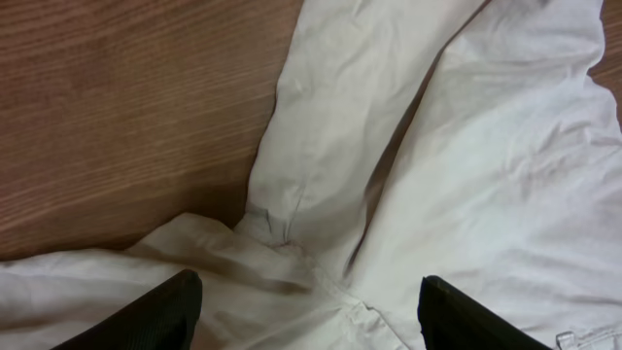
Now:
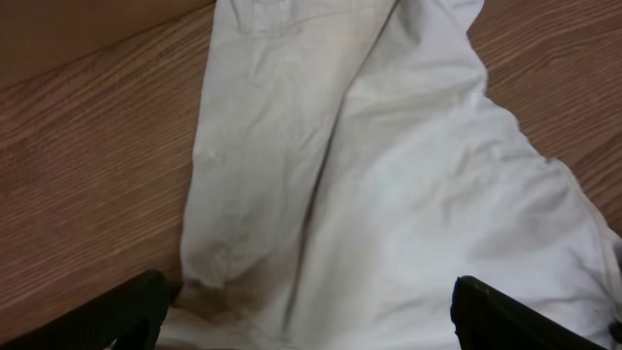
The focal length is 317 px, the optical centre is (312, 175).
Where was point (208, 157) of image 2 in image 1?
[294, 90]
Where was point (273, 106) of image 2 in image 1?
[367, 52]
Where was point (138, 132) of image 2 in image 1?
[222, 53]
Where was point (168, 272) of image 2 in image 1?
[231, 202]
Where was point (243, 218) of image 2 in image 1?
[316, 162]
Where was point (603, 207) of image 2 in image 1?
out of view
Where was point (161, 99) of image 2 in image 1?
[252, 22]
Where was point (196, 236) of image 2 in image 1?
[265, 172]
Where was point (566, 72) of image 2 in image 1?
out of view
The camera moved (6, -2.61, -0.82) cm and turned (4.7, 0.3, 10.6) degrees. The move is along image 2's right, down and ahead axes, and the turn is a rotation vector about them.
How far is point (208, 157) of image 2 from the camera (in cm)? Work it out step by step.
In image 1: (294, 90)
Lens distortion: small
With the camera's turn undone = (294, 90) rotated by (-4.7, -0.3, -10.6) degrees = (280, 122)
Shift in x = 280 − 208 = 72 px
Pixels from centre = 280 − 312 = -32 px
Depth = (focal length × move right − pixels from centre × move ahead) / shift = (317 × 6 − (-32) × (-0.82)) / 72 = (1902 − 26.24) / 72 = 1875.76 / 72 = 26.1 cm
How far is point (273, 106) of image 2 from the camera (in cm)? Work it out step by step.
In image 1: (367, 52)
Lens distortion: small
With the camera's turn undone = (367, 52) rotated by (-4.7, -0.3, -10.6) degrees = (343, 73)
Shift in x = 343 − 273 = 70 px
Pixels from centre = 343 − 312 = 31 px
Depth = (focal length × move right − pixels from centre × move ahead) / shift = (317 × 6 − 31 × (-0.82)) / 70 = (1902 − (-25.42)) / 70 = 1927.42 / 70 = 27.5 cm
